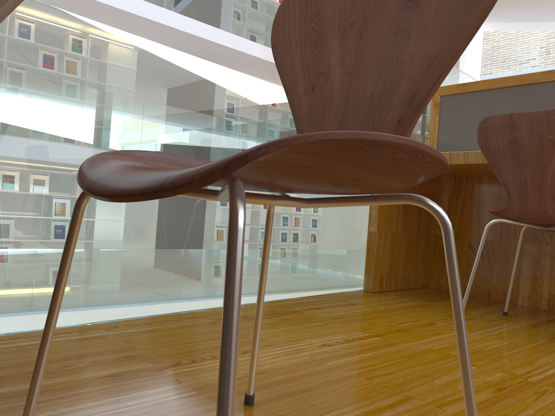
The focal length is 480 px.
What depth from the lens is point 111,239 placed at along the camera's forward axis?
1.26 meters

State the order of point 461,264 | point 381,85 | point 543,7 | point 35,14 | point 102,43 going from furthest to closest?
point 543,7
point 461,264
point 102,43
point 35,14
point 381,85

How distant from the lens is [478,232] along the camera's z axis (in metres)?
2.22

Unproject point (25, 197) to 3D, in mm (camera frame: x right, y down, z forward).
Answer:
(-580, -24, 1105)

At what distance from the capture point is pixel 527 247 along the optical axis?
2.06 m

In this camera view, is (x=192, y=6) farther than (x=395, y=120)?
Yes

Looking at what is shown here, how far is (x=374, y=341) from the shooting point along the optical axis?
129cm

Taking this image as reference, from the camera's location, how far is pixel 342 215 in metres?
2.01

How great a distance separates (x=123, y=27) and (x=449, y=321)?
6.63 metres

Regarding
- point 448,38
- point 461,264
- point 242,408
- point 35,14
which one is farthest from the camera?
point 461,264

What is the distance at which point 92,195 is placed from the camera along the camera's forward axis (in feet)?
1.50

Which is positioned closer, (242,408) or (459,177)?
(242,408)

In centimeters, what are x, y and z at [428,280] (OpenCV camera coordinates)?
(75, 36, 239)

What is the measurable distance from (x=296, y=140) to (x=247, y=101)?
1289 mm

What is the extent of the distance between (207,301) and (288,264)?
0.38 m

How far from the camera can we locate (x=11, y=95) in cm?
107

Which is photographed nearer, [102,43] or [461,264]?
[102,43]

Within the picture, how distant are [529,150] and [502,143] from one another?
9 centimetres

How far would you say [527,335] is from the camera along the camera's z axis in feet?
4.95

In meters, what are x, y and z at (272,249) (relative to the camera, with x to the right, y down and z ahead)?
(-0.02, 0.15, 1.71)

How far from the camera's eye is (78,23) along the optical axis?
1172 millimetres

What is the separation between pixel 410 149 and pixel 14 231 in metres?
0.99

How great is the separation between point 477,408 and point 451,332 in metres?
0.60
